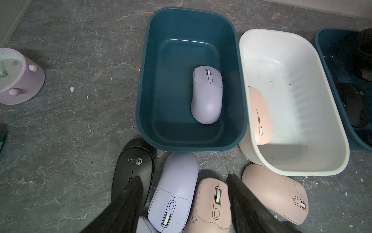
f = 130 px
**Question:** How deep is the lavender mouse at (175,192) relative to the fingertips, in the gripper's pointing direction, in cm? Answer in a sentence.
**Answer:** The forward distance from the fingertips along the gripper's pointing direction to the lavender mouse at (175,192) is 5.5 cm.

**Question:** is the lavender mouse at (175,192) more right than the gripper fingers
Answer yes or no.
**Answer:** No.

